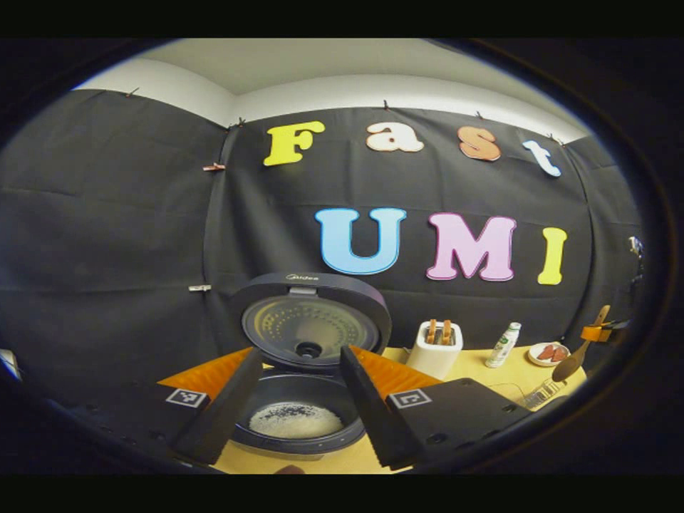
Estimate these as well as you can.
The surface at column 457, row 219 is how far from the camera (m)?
0.80 meters
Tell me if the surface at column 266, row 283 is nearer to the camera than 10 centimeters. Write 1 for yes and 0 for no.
0
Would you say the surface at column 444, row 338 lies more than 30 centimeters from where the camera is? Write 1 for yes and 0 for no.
1
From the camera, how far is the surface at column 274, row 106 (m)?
1.03 meters
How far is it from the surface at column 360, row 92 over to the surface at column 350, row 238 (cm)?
88 centimeters
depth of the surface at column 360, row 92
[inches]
35 inches
